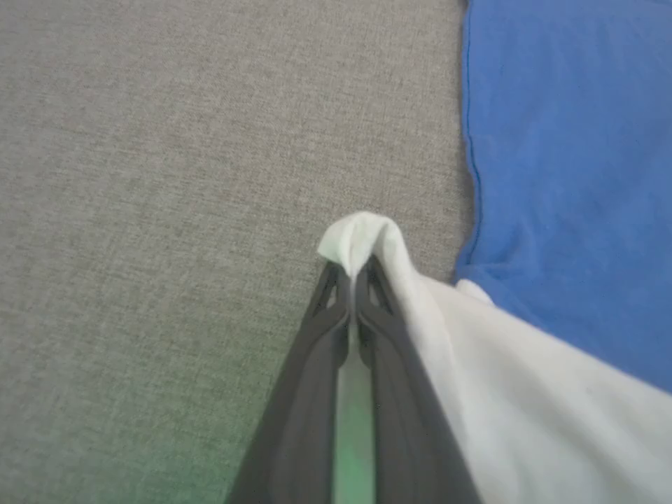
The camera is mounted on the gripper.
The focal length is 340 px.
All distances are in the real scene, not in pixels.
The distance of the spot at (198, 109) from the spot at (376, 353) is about 5 in.
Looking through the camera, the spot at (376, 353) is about 3 in away.
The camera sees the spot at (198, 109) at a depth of 5 in.
